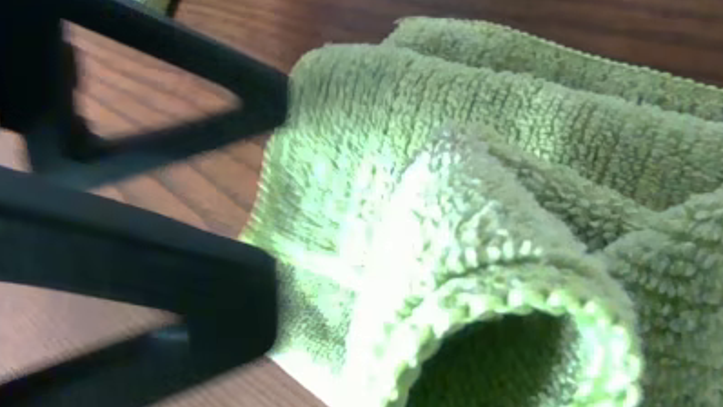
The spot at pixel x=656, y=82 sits 0.14 m from the camera.
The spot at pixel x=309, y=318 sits 0.18 m from the camera.
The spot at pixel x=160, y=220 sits 0.07 m from the camera.
